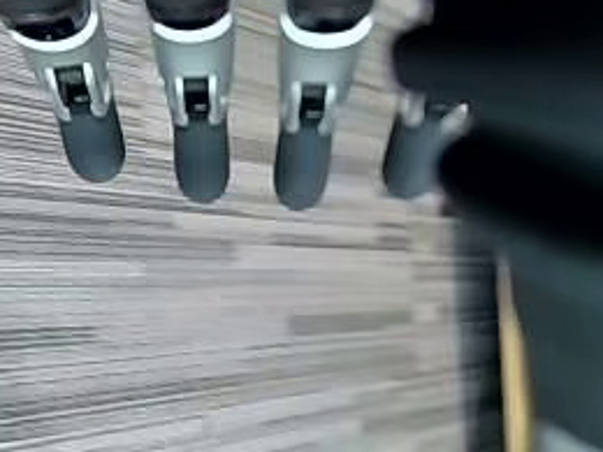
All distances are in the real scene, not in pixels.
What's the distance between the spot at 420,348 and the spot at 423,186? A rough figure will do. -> Taking depth into account, the spot at 420,348 and the spot at 423,186 are 39 inches apart.
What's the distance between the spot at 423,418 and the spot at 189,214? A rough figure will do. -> Taking depth into account, the spot at 423,418 and the spot at 189,214 are 21 inches apart.
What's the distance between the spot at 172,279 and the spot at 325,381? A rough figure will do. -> Taking depth into account, the spot at 172,279 and the spot at 325,381 are 11 inches apart.
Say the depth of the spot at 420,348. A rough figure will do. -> Looking through the camera, the spot at 420,348 is about 44 inches away.
